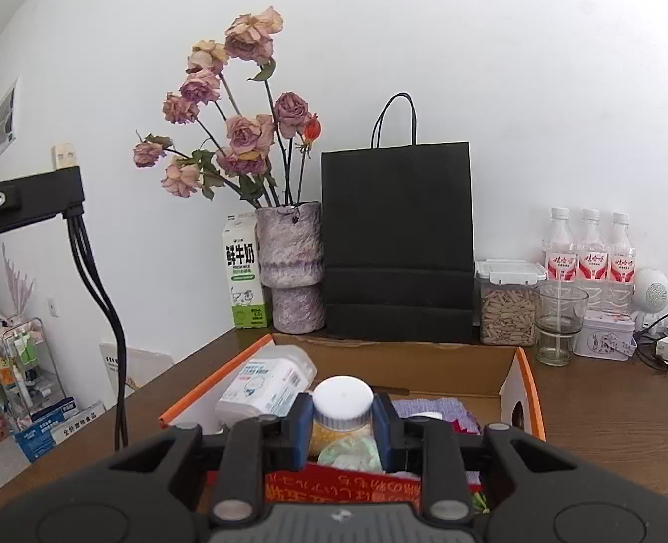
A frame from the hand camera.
Has pixel (424, 227) got more than 800 mm of space between it and the camera?
A: Yes B: No
B

Depth reading at pixel (344, 300)?
A: 288 mm B: 632 mm
B

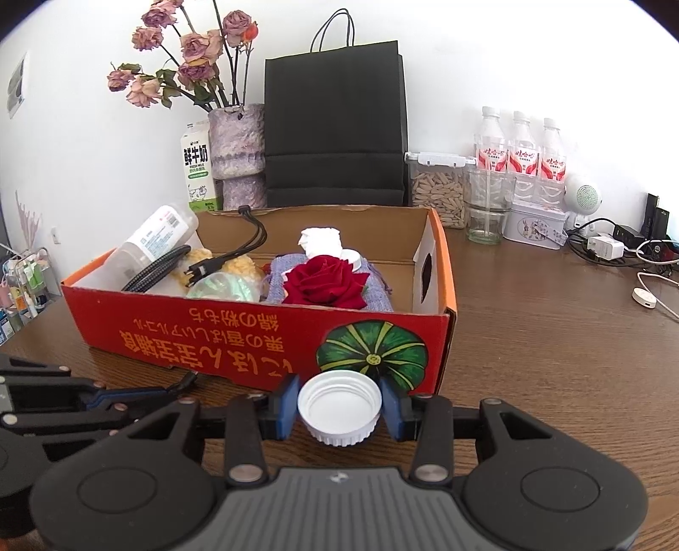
Has pixel (170, 327) got more than 100 mm of space between it and the camera?
A: Yes B: No
A

Depth reading at pixel (409, 341)?
A: 72 mm B: 152 mm
B

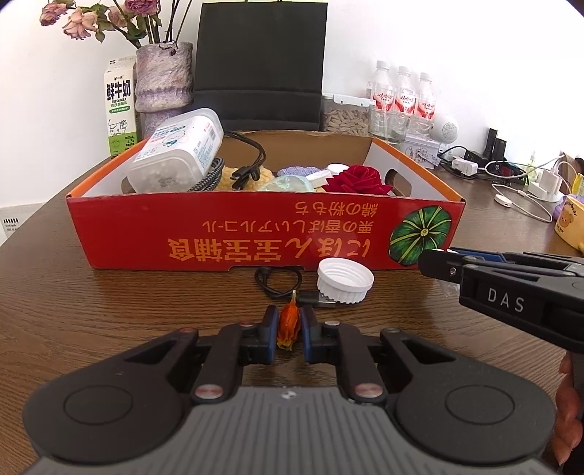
Has pixel (253, 333) got more than 160 mm of space between it and the camera?
A: Yes B: No
B

Depth reading at pixel (401, 319)?
A: 179 mm B: 612 mm C: 406 mm D: 270 mm
A

